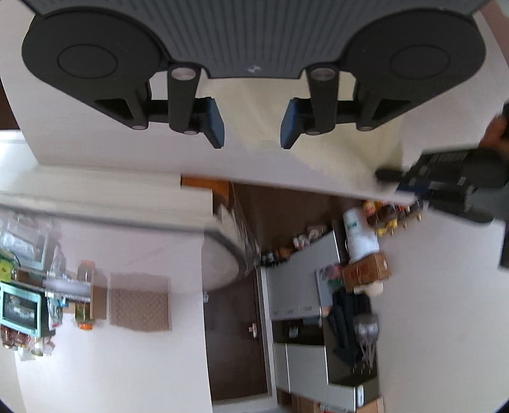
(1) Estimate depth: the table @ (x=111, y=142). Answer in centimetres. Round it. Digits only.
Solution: 26
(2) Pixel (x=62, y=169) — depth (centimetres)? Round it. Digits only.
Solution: 26
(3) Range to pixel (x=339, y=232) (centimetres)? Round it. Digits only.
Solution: 222
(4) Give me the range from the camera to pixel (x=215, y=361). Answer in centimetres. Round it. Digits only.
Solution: 267
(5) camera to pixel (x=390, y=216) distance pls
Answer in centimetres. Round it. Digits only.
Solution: 165
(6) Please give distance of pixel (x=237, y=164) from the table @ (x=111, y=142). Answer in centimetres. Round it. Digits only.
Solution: 18
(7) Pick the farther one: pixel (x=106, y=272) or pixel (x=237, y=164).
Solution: pixel (x=106, y=272)
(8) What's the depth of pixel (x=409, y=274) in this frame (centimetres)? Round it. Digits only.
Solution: 165
